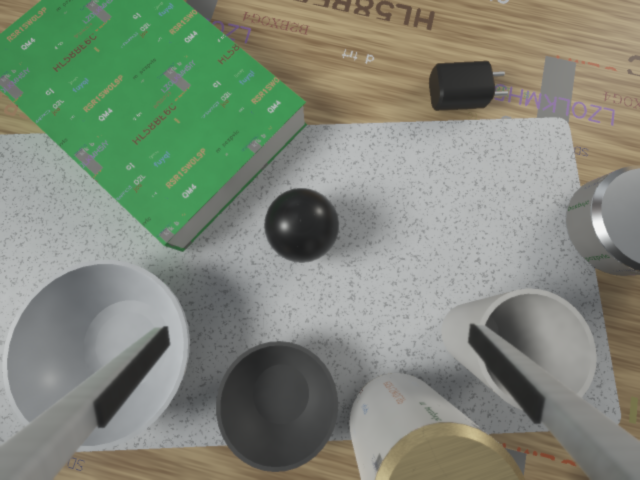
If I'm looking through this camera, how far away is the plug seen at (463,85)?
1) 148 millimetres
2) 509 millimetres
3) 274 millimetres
3) 274 millimetres
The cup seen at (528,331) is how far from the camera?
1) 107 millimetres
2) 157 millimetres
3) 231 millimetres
3) 231 millimetres
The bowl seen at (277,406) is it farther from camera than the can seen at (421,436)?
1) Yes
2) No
1) Yes
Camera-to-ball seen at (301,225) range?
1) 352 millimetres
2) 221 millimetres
2) 221 millimetres
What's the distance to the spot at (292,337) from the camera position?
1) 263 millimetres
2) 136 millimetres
1) 263 millimetres
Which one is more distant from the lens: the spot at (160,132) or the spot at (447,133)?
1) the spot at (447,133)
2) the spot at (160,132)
1) the spot at (447,133)
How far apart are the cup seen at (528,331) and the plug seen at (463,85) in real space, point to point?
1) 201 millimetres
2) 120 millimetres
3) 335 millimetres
1) 201 millimetres
